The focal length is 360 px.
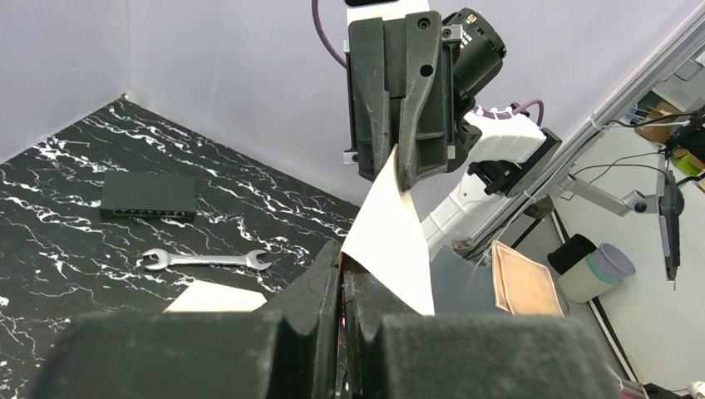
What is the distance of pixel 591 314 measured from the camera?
2.411m

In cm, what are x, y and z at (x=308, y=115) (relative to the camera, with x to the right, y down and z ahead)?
(-9.2, -21.4, 87.4)

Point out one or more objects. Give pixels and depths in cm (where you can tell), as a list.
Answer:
- letter (391, 241)
- black flat block (149, 197): 68.5 cm

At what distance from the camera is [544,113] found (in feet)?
2.526

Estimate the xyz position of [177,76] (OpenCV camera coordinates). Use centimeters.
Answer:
(-41.1, -31.0, 87.0)

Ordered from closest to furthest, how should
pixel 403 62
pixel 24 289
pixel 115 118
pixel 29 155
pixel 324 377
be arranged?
1. pixel 324 377
2. pixel 403 62
3. pixel 24 289
4. pixel 29 155
5. pixel 115 118

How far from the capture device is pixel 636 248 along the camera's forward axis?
92.21 inches

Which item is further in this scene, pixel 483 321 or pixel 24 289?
pixel 24 289

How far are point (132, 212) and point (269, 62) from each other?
430 mm

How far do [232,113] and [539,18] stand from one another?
70.1 centimetres

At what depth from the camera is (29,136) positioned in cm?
67.6

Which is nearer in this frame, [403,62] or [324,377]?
[324,377]

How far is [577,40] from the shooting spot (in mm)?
676

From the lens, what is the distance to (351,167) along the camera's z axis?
3.082ft

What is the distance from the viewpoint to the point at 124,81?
0.880m

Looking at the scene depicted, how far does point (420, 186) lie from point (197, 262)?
1.897 feet

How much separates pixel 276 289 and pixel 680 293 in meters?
2.415

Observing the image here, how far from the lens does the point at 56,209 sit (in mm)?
616
